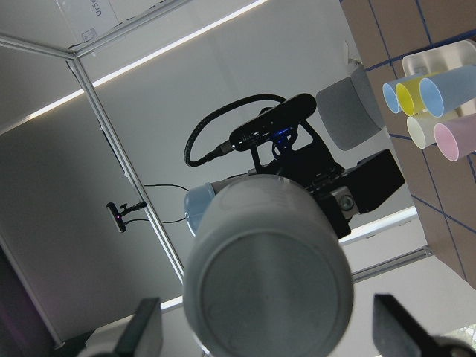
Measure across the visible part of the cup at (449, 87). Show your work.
Actual span ≈ 6.3 cm
Edges: (445, 72), (456, 107)
Span in pixels = √((456 − 445)² + (107 − 72)²) = 37 px
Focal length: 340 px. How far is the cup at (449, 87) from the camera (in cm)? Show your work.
Depth = focal length × actual span ÷ span in pixels = 340 × 6.3 ÷ 37 = 57.9 cm
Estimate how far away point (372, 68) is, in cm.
111.3
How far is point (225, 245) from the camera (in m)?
0.147
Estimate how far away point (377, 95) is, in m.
1.169
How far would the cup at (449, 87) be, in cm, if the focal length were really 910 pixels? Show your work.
Depth = focal length × actual span ÷ span in pixels = 910 × 6.3 ÷ 37 = 154.9 cm
